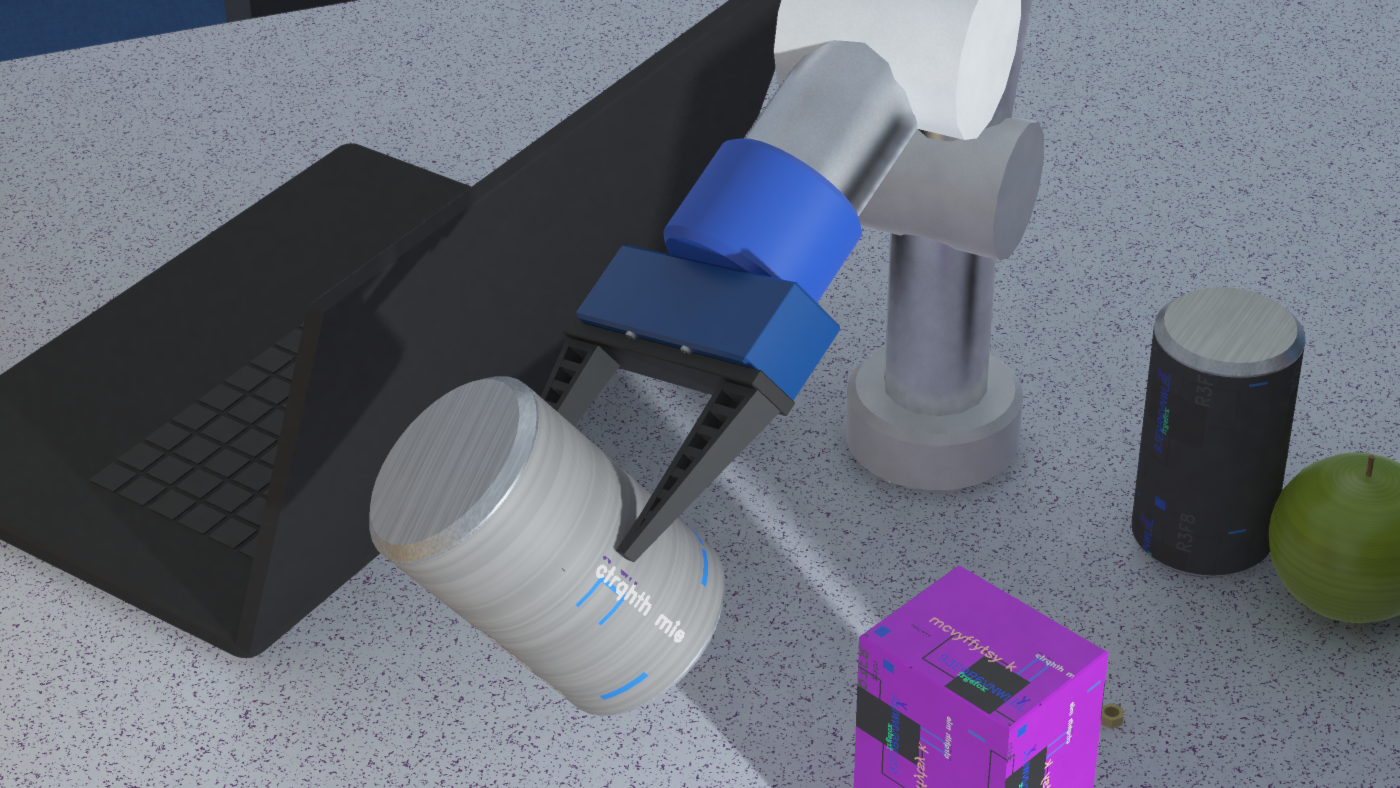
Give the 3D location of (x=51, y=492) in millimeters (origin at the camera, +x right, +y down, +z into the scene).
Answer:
(-307, 47, 1266)

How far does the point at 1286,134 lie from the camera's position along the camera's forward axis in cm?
154.1

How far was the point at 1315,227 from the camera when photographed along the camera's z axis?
1.46 meters

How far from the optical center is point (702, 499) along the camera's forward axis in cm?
127.7

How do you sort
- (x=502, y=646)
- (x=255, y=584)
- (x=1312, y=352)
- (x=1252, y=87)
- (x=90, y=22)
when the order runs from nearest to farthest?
(x=502, y=646) → (x=255, y=584) → (x=1312, y=352) → (x=1252, y=87) → (x=90, y=22)

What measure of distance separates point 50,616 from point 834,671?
1.169 ft

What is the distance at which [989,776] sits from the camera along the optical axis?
98.7 centimetres

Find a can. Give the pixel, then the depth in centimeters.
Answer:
[544,547], 87.5 centimeters

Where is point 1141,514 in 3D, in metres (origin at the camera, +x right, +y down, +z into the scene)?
(0.203, 0.055, 1.230)

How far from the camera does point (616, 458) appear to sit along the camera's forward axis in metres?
1.30

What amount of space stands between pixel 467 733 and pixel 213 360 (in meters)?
0.30

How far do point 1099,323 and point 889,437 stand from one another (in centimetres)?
18.2

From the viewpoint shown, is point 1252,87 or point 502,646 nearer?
point 502,646

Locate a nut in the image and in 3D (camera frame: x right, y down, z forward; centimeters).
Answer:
(1113, 712), at (17.8, 13.7, 115.4)

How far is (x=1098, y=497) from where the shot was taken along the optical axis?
1276 mm

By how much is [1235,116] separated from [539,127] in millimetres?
405

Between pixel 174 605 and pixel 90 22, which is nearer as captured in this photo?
pixel 174 605

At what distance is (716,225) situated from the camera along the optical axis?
92.2 centimetres

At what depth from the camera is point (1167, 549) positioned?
48.13 inches
